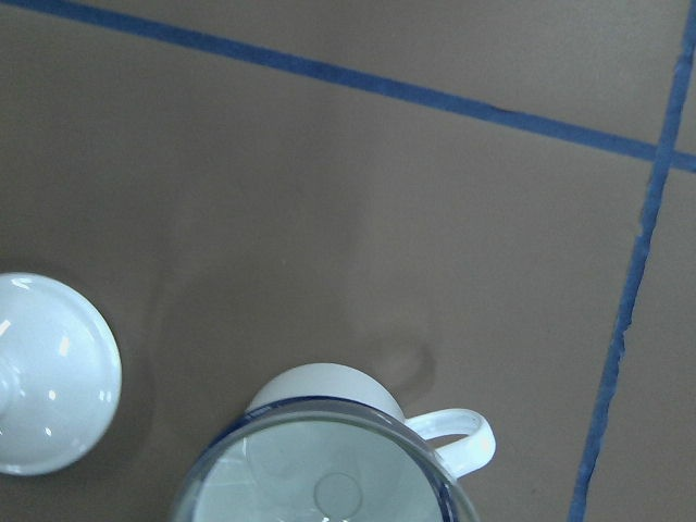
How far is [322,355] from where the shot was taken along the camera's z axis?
33.2 cm

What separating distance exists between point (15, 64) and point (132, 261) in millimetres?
150

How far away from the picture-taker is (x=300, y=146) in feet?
1.09

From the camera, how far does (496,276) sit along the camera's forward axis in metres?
0.34

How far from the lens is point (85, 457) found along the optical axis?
0.32 meters

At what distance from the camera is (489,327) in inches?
13.29

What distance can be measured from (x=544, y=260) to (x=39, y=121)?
0.34 m

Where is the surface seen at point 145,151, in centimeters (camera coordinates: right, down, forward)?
(-13.2, -7.3, 32.9)

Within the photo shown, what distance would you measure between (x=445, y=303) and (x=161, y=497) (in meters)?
0.22

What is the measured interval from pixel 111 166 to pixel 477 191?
0.24 meters

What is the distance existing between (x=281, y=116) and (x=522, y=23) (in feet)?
0.58

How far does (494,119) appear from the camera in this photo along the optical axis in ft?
1.11

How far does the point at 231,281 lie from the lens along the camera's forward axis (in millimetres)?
330

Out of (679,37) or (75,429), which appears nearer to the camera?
(75,429)

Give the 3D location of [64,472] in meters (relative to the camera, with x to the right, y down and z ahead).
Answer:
(-0.179, 0.132, 0.318)

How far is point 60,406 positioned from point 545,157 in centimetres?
35.0

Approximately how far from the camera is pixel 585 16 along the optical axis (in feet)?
1.13

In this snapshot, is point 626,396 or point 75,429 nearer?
point 75,429

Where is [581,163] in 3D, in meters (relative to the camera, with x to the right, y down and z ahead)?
(0.158, -0.068, 0.342)

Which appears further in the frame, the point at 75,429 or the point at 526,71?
the point at 526,71

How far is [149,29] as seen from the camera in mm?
329
